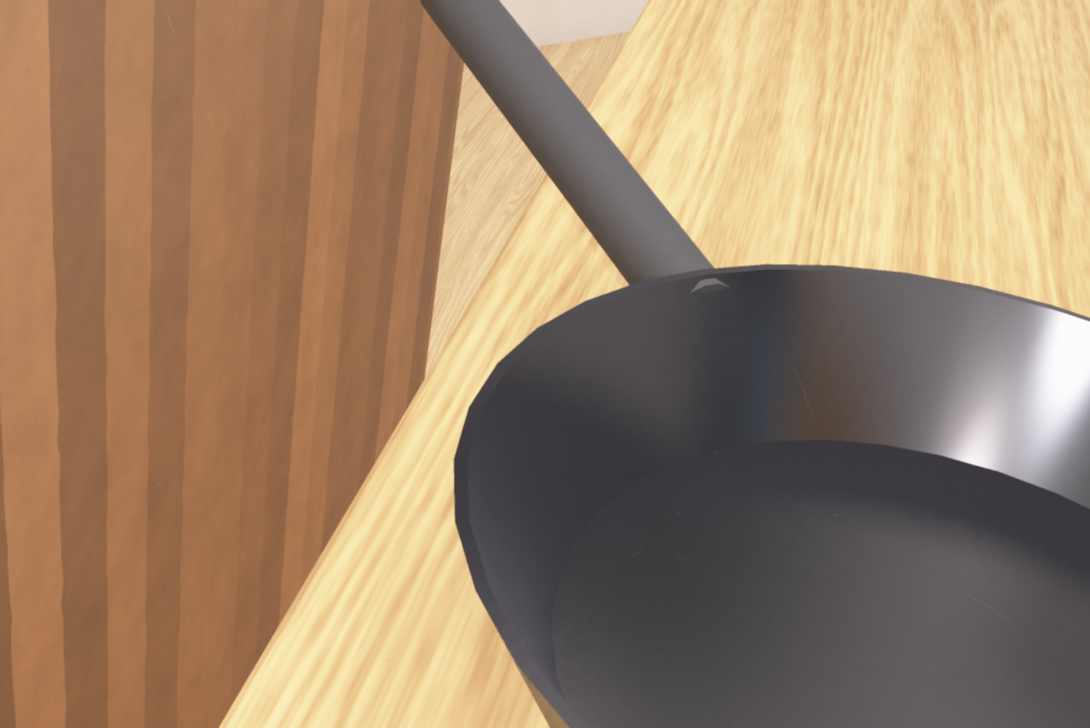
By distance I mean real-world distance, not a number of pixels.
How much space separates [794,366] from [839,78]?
313 millimetres

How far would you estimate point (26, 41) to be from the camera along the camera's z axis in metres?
0.735

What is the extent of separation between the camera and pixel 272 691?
1.038ft

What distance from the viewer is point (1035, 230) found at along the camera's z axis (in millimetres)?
580

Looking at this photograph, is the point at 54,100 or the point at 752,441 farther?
the point at 54,100

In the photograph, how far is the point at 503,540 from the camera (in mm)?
325

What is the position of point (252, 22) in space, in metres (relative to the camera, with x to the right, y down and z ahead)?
(-0.198, -0.231, 1.025)

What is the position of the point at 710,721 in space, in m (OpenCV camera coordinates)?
(0.035, 0.076, 0.322)

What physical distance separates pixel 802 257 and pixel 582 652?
23.5 centimetres

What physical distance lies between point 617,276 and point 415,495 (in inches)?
5.66

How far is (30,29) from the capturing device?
0.736 metres

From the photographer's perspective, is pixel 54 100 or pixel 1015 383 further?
pixel 54 100

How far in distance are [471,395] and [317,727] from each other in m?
0.134

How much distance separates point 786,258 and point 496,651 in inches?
9.28

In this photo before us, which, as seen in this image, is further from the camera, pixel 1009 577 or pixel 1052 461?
pixel 1052 461

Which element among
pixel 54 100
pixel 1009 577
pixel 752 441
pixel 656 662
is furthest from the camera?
pixel 54 100

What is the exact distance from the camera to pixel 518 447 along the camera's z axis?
0.350 metres

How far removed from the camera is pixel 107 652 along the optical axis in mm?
1046

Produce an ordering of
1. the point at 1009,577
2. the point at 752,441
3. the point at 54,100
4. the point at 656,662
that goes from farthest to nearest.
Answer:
the point at 54,100, the point at 752,441, the point at 1009,577, the point at 656,662

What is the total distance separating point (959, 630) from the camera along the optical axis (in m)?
0.361

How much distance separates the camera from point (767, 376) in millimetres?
418

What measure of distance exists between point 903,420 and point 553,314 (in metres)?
0.112

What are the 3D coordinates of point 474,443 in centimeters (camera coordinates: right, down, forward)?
(-1.5, 1.7, 32.6)
